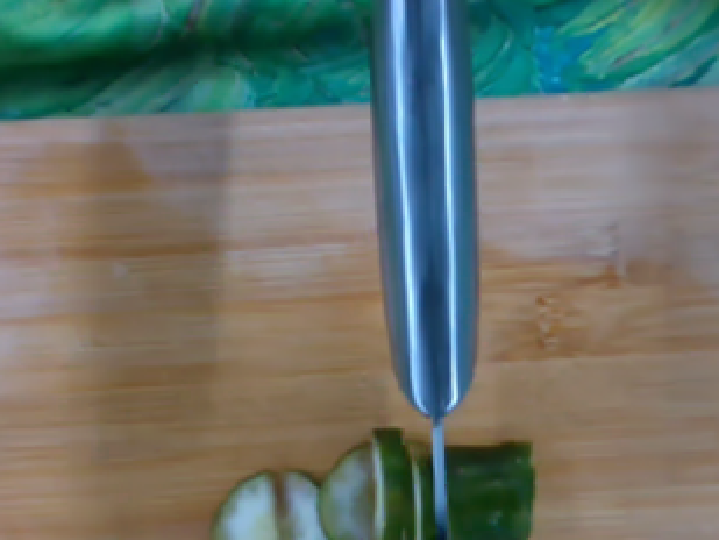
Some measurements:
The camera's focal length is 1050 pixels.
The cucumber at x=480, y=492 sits 30cm from the camera.
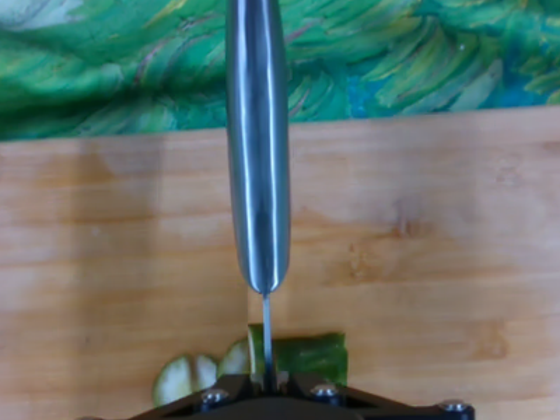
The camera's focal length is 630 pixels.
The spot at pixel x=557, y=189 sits 30cm from the camera.
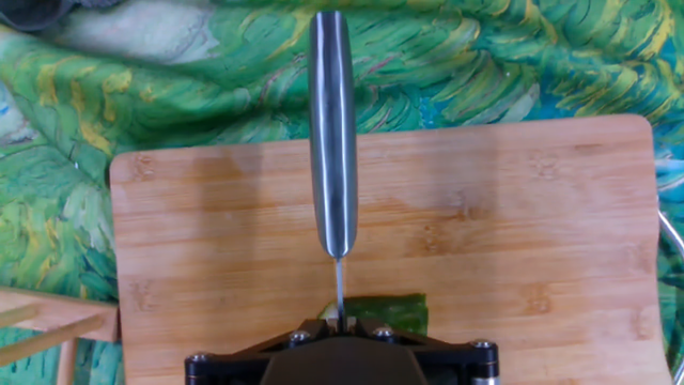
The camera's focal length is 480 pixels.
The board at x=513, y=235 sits 30cm from the camera.
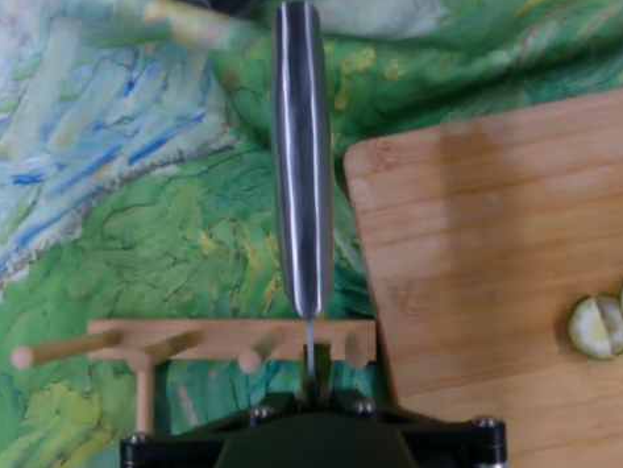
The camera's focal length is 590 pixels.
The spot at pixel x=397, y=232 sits 32cm from the camera.
